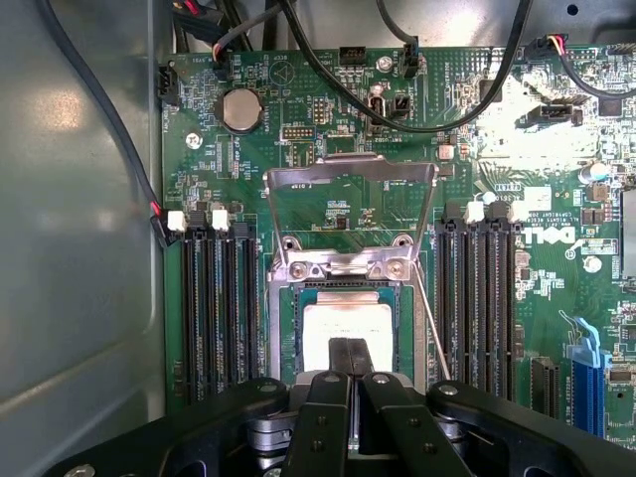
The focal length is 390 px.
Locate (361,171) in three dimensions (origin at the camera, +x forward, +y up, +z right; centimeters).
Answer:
(13.4, 2.4, 1.5)

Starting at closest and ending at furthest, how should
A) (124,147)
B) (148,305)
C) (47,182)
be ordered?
(47,182), (124,147), (148,305)

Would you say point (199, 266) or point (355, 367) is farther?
point (199, 266)

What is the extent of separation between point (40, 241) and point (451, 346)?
0.566 feet

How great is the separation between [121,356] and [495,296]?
0.171 m

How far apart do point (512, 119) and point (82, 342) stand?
0.684ft

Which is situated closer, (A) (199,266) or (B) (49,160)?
(B) (49,160)

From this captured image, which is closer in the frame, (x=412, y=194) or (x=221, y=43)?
(x=221, y=43)

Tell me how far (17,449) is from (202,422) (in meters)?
0.061

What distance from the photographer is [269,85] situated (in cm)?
19.3

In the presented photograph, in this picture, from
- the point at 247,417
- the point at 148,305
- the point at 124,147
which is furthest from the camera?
the point at 148,305

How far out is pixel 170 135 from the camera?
0.195m

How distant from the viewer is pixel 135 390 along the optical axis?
17.2 cm

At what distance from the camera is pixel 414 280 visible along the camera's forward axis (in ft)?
0.624

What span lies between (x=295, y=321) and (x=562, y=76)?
7.00 inches

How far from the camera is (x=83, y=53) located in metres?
0.134

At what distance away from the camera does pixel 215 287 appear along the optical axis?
0.631 ft

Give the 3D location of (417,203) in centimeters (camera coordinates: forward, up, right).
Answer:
(19.2, 1.9, 4.9)

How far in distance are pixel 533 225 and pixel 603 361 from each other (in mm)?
69

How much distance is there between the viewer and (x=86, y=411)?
0.137 meters

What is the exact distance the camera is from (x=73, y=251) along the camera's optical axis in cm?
12.9

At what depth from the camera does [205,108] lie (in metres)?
0.194

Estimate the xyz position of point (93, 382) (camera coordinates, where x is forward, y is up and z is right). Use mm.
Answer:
(141, -51, -81)
